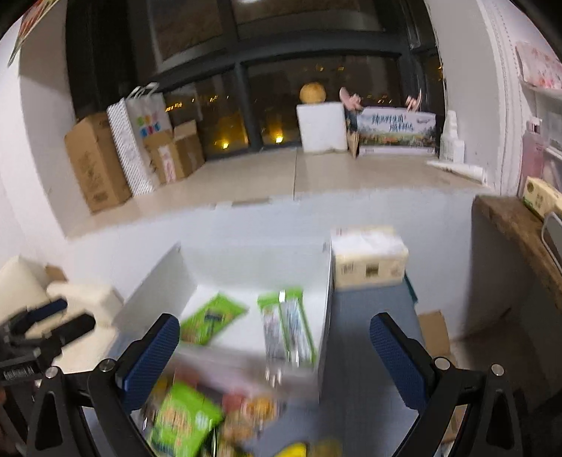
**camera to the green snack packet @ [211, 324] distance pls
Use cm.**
approx. 35.4 centimetres

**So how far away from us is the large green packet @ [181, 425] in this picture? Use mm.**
approx. 173 millimetres

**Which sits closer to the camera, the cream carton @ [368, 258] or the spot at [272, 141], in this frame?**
the cream carton @ [368, 258]

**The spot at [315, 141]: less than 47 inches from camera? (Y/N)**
Y

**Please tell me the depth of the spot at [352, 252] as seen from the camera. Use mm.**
approx. 362 millimetres

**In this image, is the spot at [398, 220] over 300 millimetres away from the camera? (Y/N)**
Y

